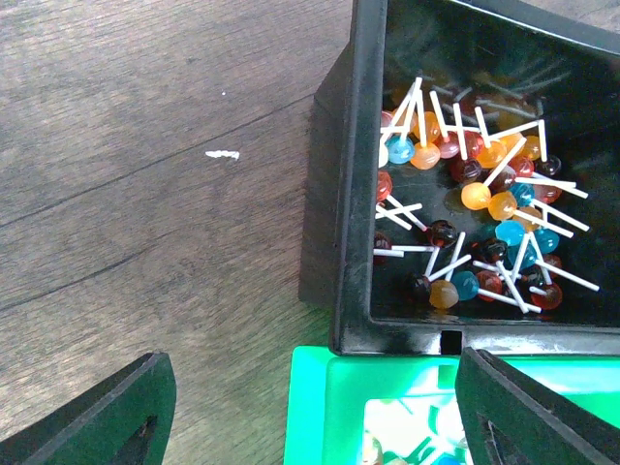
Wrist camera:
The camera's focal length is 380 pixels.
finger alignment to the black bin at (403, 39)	right: 3.2 centimeters and up: 7.9 centimeters
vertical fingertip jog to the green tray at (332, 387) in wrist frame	down: 0.6 centimeters
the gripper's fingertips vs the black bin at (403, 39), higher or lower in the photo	lower
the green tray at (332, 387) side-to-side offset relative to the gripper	right: 0.4 centimeters
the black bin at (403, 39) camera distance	13.9 centimeters
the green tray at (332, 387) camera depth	9.8 centimeters
